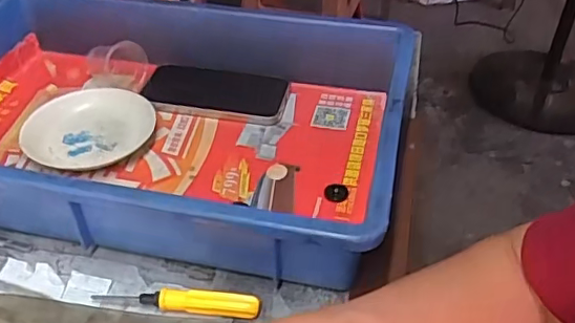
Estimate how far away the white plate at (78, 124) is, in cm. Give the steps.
Opposite edges: (18, 134), (155, 125)
True span across the line of sight ≈ 13.2 cm
Span in pixels = sqrt((155 - 18)^2 + (134 - 125)^2) = 137 px
Focal length ≈ 590 px
Distance from the camera = focal length * true span / span in pixels = 590 * 13.2 / 137 = 56.8 cm
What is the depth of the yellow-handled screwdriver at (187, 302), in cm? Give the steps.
Opposite edges: (93, 295), (260, 311)
True span across the line of sight ≈ 11.8 cm
Span in pixels = sqrt((260 - 93)^2 + (311 - 295)^2) = 168 px
Distance from the camera = focal length * true span / span in pixels = 590 * 11.8 / 168 = 41.4 cm
